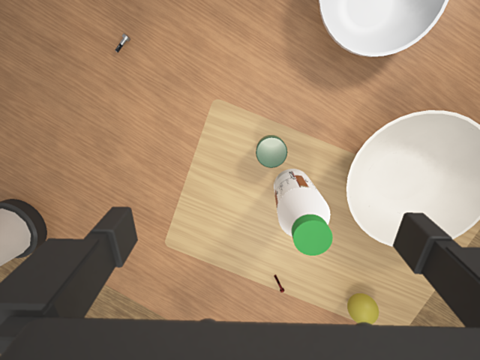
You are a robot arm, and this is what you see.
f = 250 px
Query: Where is the bolt seen at <122, 42> vertically relative to where my hand is pointing, in the wrist camera image?
Result: Up: 3.2 in.
Query: fingertips—the bottle distance?
Result: 4.4 in.
Query: How close are the fingertips to the bowl seen at <418, 175>, distance-wise?
Result: 11.7 in.
Query: Aligning with the ball. Lateral correction? Vertical correction?
Result: Right: 5.9 in; down: 9.2 in.
Query: How much more forward travel do the fingers need to be level with the bolt seen at <122, 42>?
Result: 10.0 in.
Query: What lateral correction lines the TCP up with the bolt seen at <279, 283>?
Result: Right: 1.7 in.
Query: Should the TCP slide left or right to align with the bolt seen at <122, 42>?
Result: Left.
